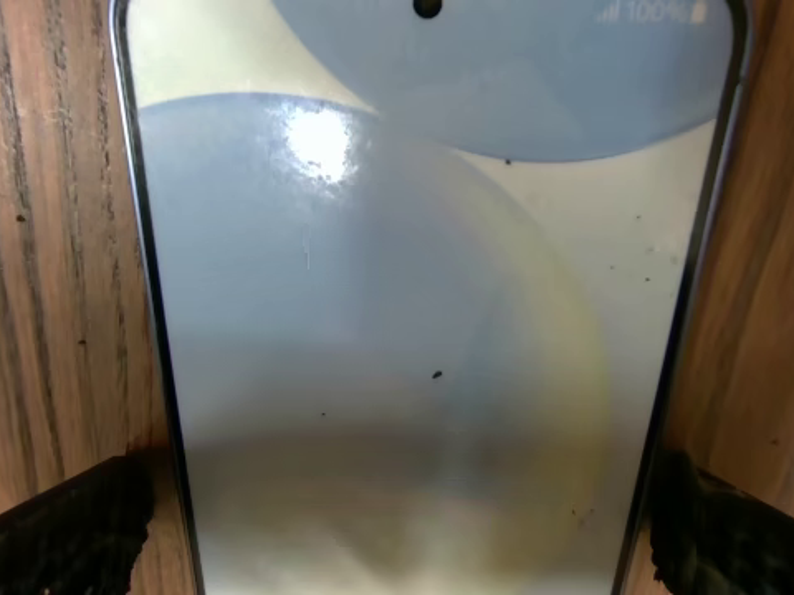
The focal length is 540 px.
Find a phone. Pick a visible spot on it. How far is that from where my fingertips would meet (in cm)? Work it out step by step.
Where the fingertips would meet: at (401, 488), depth ≈ 9.5 cm
Phone: at (422, 298), depth ≈ 7.9 cm
Forward = object depth - fingertip depth = 7.9 - 9.5 = -1.6 cm
Right of the fingertips ≈ 0.3 cm
Down from the fingertips ≈ -3.4 cm
Distance = √(forward² + right² + down²) = √((-1.6)² + 0.3² + (-3.4)²) = 3.8 cm
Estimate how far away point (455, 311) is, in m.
0.08
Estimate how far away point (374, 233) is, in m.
0.08
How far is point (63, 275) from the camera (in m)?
0.08
